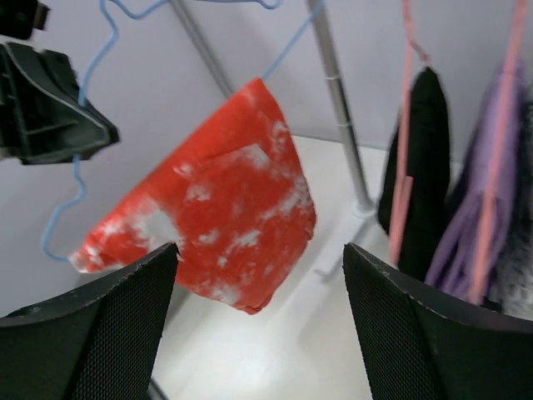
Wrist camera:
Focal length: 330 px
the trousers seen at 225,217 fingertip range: 22.6 centimetres
